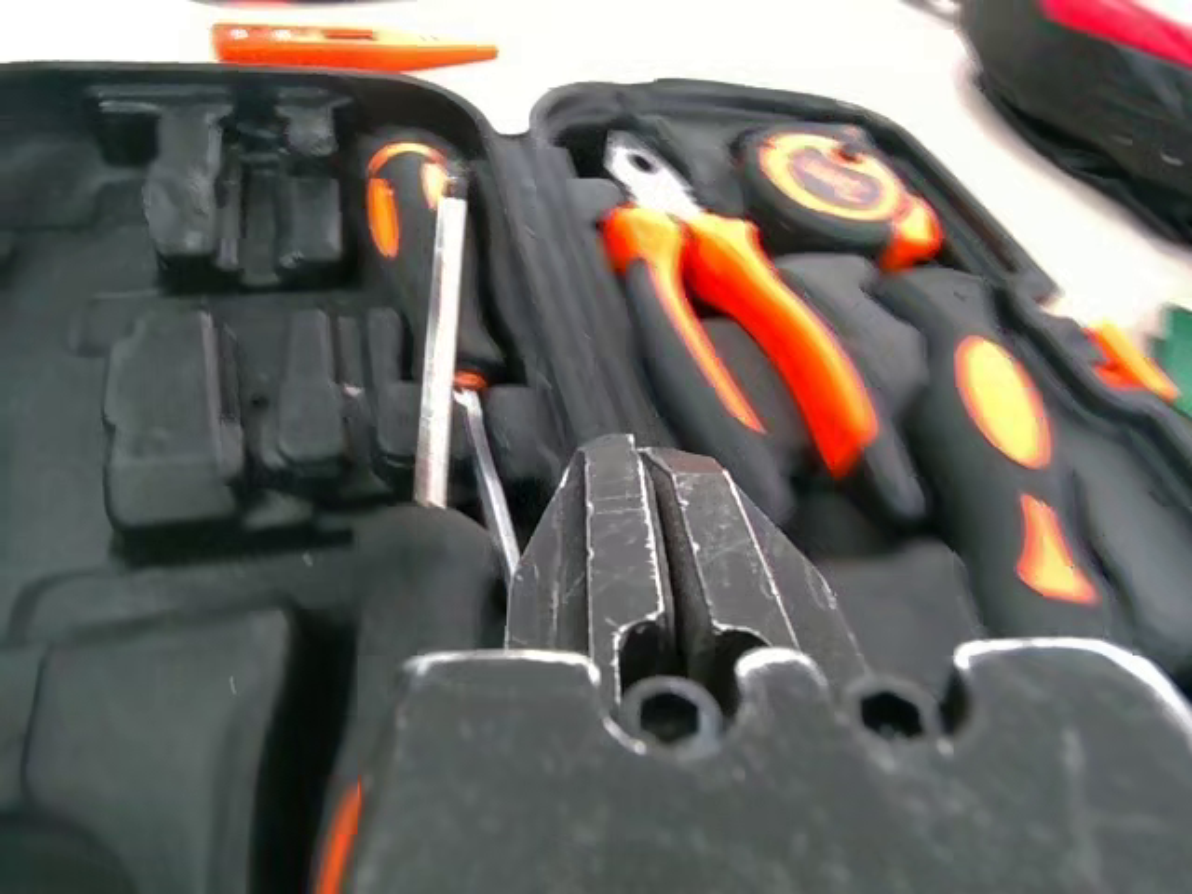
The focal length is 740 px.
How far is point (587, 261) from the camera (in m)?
0.179
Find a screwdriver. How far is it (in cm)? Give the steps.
Location: (822, 194)
Endpoints: (742, 178), (929, 208)
Size in the image = sqrt((929 - 742)^2 + (208 - 178)^2) = 189 px
True size: about 6.2 cm
Distance from the camera = focal length * true size / size in the image = 740 * 6.2 / 189 = 24.3 cm
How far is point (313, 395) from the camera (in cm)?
14.5
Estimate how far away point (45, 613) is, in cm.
12.4
